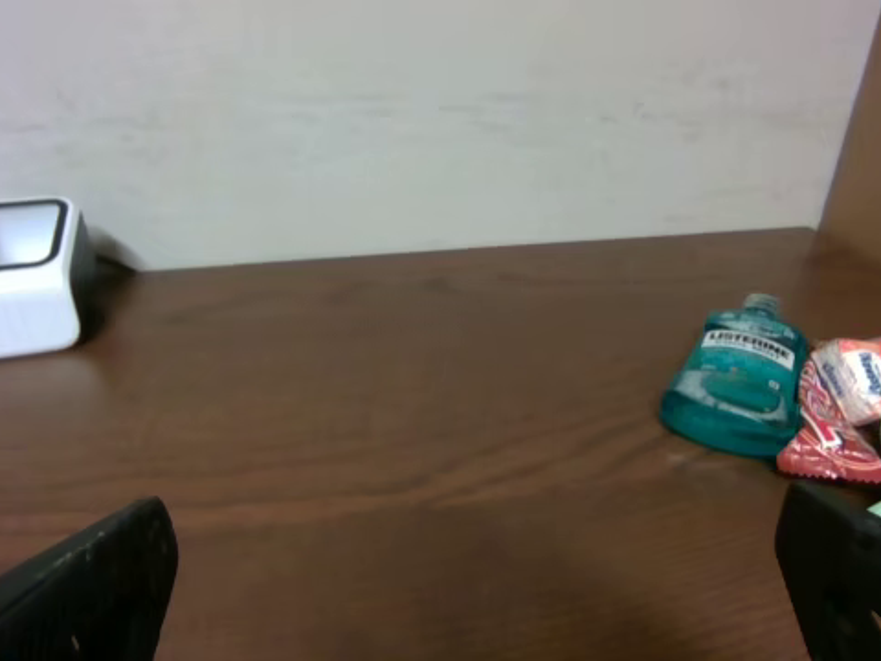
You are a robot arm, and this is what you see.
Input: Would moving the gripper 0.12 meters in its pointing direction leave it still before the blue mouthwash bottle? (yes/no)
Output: yes
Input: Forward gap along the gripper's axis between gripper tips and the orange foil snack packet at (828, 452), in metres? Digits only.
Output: 0.198
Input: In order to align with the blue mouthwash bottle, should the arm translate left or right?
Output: right
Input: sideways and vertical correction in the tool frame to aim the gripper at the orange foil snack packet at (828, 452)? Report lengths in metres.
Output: 0.201 to the right; 0.127 down
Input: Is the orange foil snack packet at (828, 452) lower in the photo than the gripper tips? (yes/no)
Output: no
